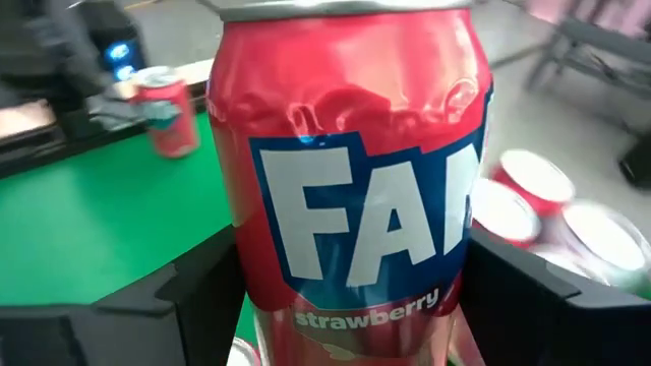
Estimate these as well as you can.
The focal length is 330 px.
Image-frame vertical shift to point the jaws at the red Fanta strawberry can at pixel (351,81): Up.
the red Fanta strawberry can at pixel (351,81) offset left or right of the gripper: Left 0.6 cm.
